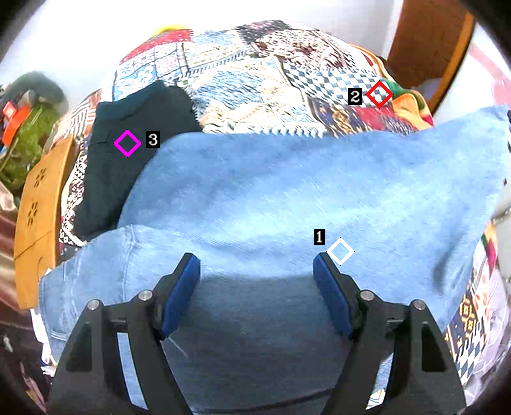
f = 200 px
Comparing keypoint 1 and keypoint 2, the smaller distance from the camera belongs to keypoint 1.
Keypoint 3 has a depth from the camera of 237 mm.
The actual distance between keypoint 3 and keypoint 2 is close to 474 mm.
